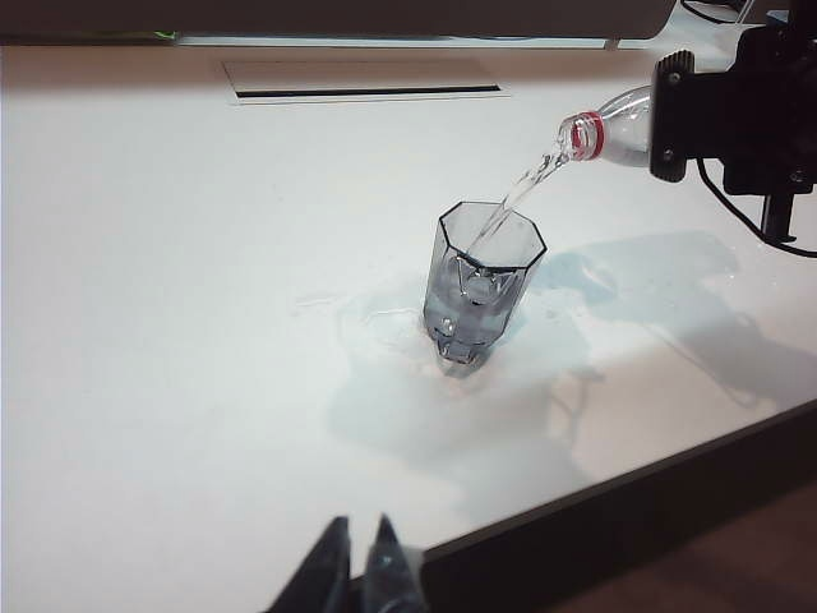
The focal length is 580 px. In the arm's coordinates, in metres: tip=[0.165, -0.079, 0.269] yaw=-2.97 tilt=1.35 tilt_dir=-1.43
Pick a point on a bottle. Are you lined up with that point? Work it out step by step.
Bottle: pixel (610, 133)
Where the gripper would land, going straight down: below the image
Offset right in the image ≈ 0.160 m
Offset up in the image ≈ 0.359 m
Image right, in the arm's axes = (cos(yaw), sin(yaw)) = (cos(-2.97), sin(-2.97)) = (-0.985, -0.171)
Image up, in the arm's axes = (-sin(yaw), cos(yaw)) = (0.171, -0.985)
Move = offset right * image right + offset up * image up = 0.160 * (-0.985, -0.171) + 0.359 * (0.171, -0.985) = (-0.096, -0.381) m
Target = tip + move = (0.165, -0.079) + (-0.096, -0.381) = (0.069, -0.460) m
Length of the move = sqrt((-0.096)^2 + (-0.381)^2) = 0.393 m
Lined up (within 0.02 m)? 0.393 >= 0.02, so no
